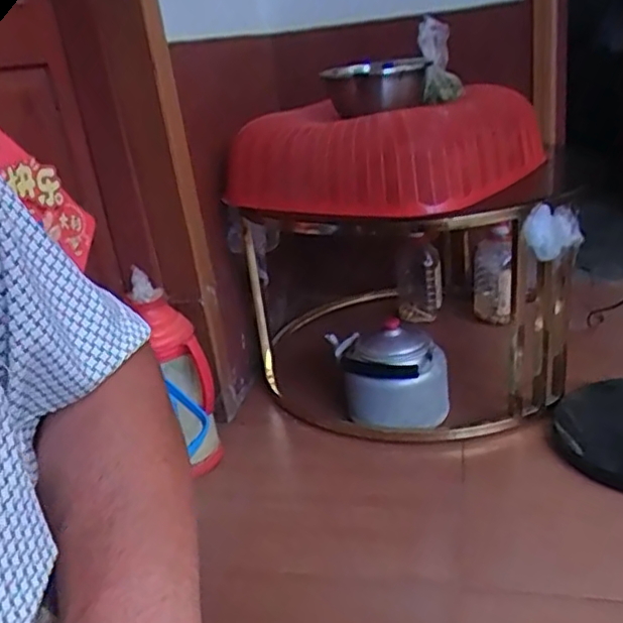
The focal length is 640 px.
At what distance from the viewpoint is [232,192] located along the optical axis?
1268mm

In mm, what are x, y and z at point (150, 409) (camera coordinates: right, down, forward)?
(-90, 55, 360)

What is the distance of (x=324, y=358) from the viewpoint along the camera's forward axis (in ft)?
4.607

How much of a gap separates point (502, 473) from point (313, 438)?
1.266 ft

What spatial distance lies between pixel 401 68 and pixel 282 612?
924 mm

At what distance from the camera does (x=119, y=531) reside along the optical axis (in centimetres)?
30.2

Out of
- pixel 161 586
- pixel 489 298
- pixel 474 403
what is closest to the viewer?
pixel 161 586

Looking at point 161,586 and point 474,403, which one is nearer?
point 161,586

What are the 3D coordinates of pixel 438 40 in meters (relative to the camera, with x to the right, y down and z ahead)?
(0.219, -0.468, 1.110)

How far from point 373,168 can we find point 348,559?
0.631 metres

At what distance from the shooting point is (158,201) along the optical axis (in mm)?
1179

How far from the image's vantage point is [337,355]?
1325 mm

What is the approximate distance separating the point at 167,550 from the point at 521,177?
41.97 inches

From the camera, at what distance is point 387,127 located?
3.375 feet

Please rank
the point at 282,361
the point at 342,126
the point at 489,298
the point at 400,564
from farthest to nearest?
the point at 489,298 → the point at 282,361 → the point at 342,126 → the point at 400,564

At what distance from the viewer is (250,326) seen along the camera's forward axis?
4.758ft

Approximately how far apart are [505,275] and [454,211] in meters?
0.566

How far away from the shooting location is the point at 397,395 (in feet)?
4.087

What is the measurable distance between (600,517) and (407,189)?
24.06 inches

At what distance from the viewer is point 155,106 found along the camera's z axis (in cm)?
110.3

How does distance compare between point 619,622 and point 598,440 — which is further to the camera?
point 598,440

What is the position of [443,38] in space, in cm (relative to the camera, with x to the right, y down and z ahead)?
(22.7, -47.1, 110.8)
